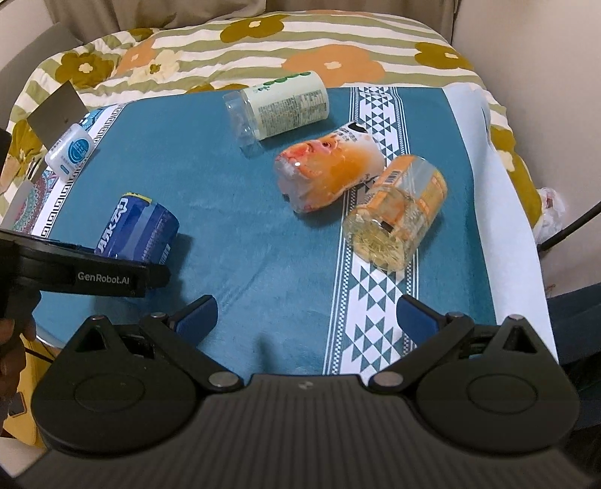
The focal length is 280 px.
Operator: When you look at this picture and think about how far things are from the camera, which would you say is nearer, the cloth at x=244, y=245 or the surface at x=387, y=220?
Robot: The surface at x=387, y=220.
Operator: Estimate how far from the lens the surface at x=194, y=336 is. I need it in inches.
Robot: 4.1 inches.
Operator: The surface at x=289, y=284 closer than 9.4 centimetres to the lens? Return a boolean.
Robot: False
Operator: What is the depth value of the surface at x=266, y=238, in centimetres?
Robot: 24.8 centimetres.
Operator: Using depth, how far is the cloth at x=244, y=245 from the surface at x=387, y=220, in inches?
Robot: 5.0 inches.
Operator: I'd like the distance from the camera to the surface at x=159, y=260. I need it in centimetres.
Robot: 20.3 centimetres.
